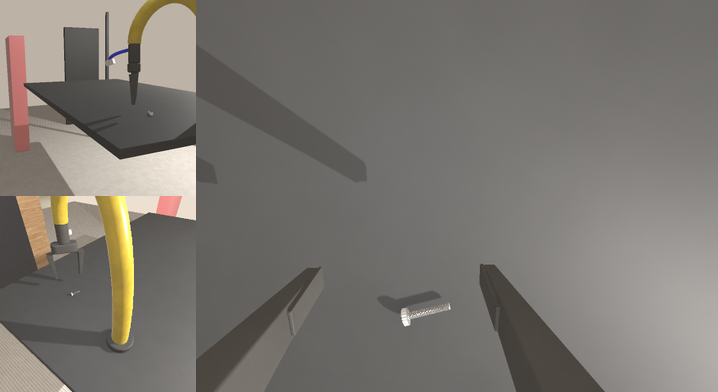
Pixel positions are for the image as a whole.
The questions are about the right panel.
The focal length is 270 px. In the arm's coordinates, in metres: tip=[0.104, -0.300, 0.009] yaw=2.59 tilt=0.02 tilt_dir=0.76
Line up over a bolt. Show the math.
Bolt: pixel (421, 312)
Going straight down, the gripper lands at: (406, 238)
Offset right in the image: about 0.011 m
Offset up in the image: about -0.066 m
Image right, in the arm's axes = (cos(yaw), sin(yaw)) = (cos(2.59), sin(2.59)) = (-0.852, 0.524)
Image up, in the arm's axes = (-sin(yaw), cos(yaw)) = (-0.524, -0.852)
Move = offset right * image right + offset up * image up = 0.011 * (-0.852, 0.524) + (-0.066) * (-0.524, -0.852) = (0.025, 0.062) m
Goal = tip + move = (0.104, -0.300) + (0.025, 0.062) = (0.129, -0.238) m
Distance to move = sqrt(0.025^2 + 0.062^2) = 0.067 m
Lined up already (within 0.02 m)? 0.067 >= 0.02, so no
